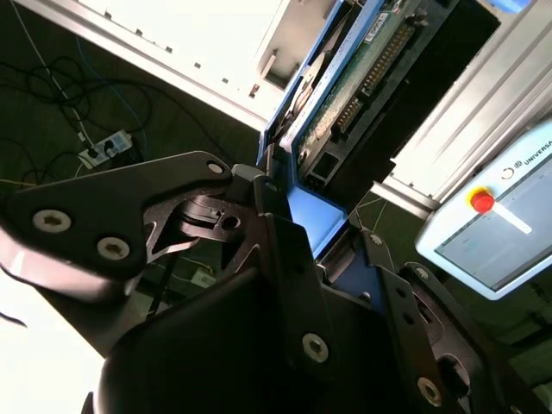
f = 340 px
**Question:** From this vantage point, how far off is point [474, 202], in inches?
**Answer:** 19.1

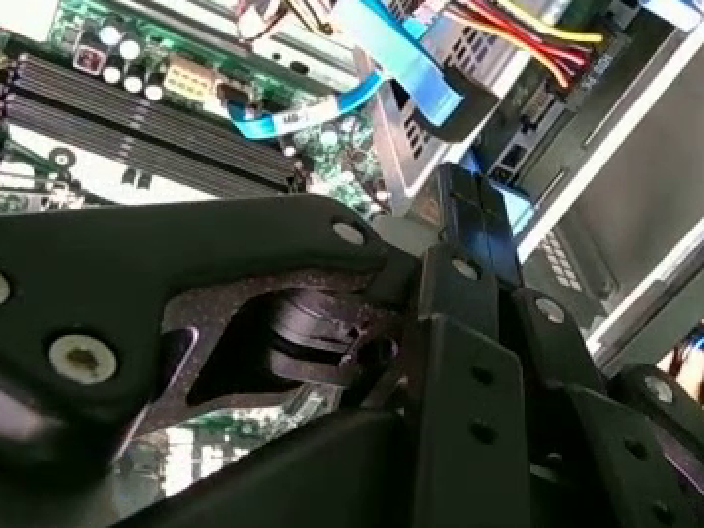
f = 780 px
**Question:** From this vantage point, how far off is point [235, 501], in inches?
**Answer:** 2.8

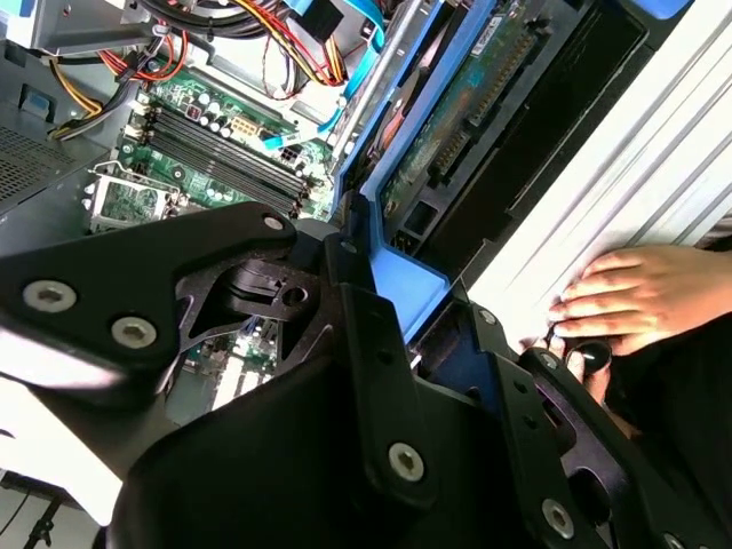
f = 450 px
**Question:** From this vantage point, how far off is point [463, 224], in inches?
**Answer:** 5.3

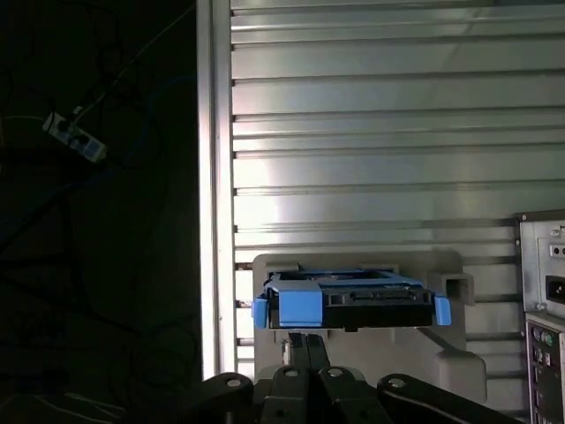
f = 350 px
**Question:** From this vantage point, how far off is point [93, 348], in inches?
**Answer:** 46.8

